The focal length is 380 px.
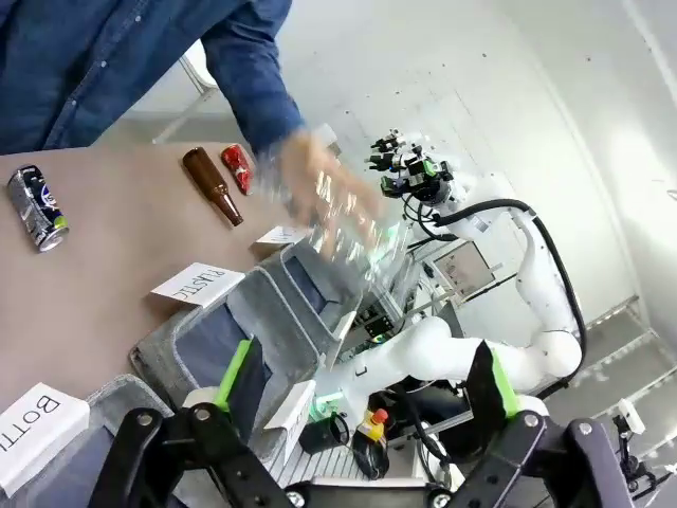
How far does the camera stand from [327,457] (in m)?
0.732

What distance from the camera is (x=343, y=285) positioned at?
95.3 centimetres

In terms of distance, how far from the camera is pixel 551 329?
0.749 meters

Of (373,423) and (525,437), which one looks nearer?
(525,437)

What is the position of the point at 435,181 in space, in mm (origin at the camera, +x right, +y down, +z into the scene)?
(171, -176, 706)

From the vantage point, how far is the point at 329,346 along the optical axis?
74.1 centimetres

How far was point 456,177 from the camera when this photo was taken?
2.410ft

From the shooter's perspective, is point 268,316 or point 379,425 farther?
point 379,425

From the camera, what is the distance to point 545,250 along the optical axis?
726 millimetres

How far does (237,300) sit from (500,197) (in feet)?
1.850

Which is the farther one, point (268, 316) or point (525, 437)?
point (268, 316)

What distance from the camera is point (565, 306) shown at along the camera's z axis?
0.729 m

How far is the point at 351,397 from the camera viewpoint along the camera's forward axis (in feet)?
2.928

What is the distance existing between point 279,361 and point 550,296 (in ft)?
1.868

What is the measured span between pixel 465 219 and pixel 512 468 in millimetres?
727

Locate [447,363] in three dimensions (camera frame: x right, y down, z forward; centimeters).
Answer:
(22.1, 19.6, 79.4)

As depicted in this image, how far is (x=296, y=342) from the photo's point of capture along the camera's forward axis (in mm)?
703

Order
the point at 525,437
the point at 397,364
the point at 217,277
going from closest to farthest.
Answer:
the point at 525,437 < the point at 217,277 < the point at 397,364

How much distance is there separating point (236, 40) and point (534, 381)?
867 mm

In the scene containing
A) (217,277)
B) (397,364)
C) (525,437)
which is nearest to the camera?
(525,437)

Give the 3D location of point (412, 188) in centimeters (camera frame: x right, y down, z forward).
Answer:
(12.8, -16.4, 72.3)

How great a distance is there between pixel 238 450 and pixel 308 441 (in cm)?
65.7

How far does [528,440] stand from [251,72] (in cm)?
54.5
